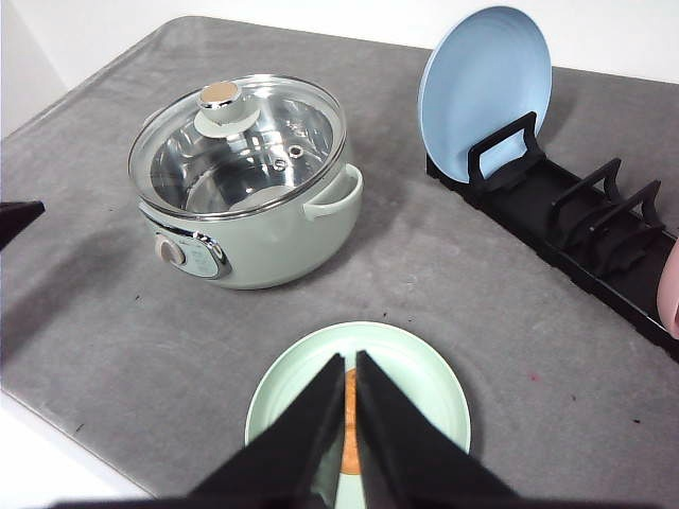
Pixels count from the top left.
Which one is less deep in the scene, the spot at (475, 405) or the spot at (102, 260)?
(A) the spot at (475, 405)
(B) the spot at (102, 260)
A

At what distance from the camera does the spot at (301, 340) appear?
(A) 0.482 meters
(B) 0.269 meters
A

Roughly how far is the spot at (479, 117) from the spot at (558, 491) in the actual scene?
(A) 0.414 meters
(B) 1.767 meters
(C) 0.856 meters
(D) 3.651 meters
A

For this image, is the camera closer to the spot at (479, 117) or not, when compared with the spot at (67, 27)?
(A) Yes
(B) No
A

